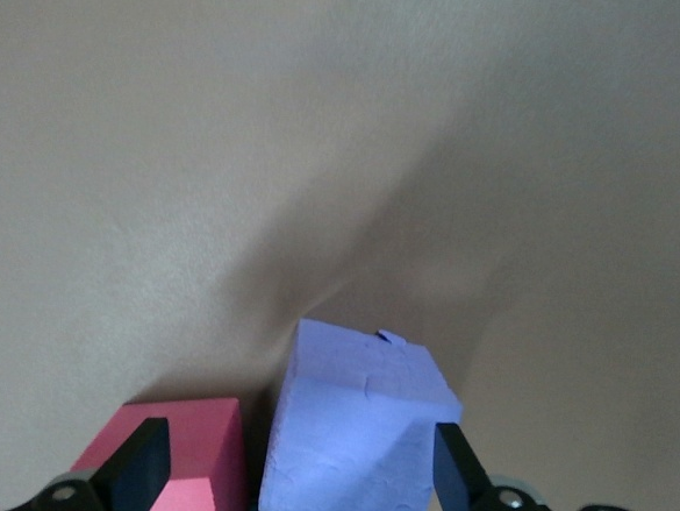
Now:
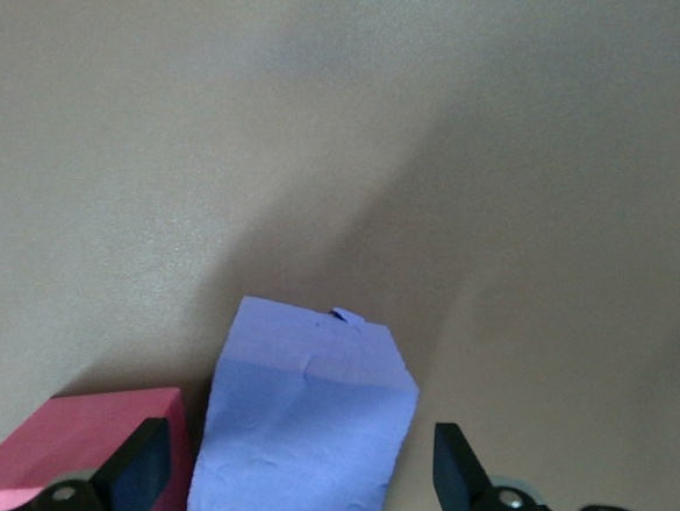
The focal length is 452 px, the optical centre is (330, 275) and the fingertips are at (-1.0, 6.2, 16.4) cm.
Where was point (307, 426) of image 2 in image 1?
[366, 435]
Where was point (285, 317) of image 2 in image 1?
[338, 338]
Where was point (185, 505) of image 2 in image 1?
[255, 502]
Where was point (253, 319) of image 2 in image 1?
[314, 340]
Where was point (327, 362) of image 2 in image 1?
[382, 380]
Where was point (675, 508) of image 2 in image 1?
[677, 508]
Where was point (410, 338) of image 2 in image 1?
[446, 357]
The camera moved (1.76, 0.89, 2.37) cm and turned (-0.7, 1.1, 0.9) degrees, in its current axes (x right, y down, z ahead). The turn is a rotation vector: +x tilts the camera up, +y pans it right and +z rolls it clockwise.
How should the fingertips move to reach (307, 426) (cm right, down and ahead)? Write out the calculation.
Same point in image 1: (366, 435)
Lens distortion: small
Corrected for the turn = (366, 435) rotated by (0.7, -1.1, -0.9) degrees = (360, 428)
Parallax in x = 360 - 307 = 53 px
Pixels from centre = 360 - 330 = 30 px
Depth = (focal length * move right - pixels from centre * move ahead) / parallax = (452 * 1.76 - 30 * 2.37) / 53 = (795.52 - 71.1) / 53 = 724.42 / 53 = 13.7 cm
Right of the camera = (x - centre x) * depth / focal length = (307 - 330) * 13.7 / 452 = -0.7 cm
Down from the camera = (y - centre y) * depth / focal length = (426 - 275) * 13.7 / 452 = 4.6 cm
From the fingertips = (right, down, depth) - fingertips = (-0.7, 4.6, 13.7) - (-1.0, 6.2, 16.4) = (0.3, -1.6, -2.7) cm
Is that point where the fingertips would close? no
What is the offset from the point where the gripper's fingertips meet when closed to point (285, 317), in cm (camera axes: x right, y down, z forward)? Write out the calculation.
Same point in image 1: (338, 338)
Lens distortion: small
Corrected for the turn = (338, 338) rotated by (0.7, -1.1, -0.9) degrees = (330, 332)
Parallax in x = 330 - 285 = 45 px
Pixels from centre = 330 - 330 = 0 px
Depth = (focal length * move right - pixels from centre * move ahead) / parallax = (452 * 1.76 - 0 * 2.37) / 45 = (795.52 - 0) / 45 = 795.52 / 45 = 17.7 cm
Right of the camera = (x - centre x) * depth / focal length = (285 - 330) * 17.7 / 452 = -1.8 cm
Down from the camera = (y - centre y) * depth / focal length = (317 - 275) * 17.7 / 452 = 1.6 cm
From the fingertips = (right, down, depth) - fingertips = (-1.8, 1.6, 17.7) - (-1.0, 6.2, 16.4) = (-0.8, -4.6, 1.3) cm
Is that point where the fingertips would close? no
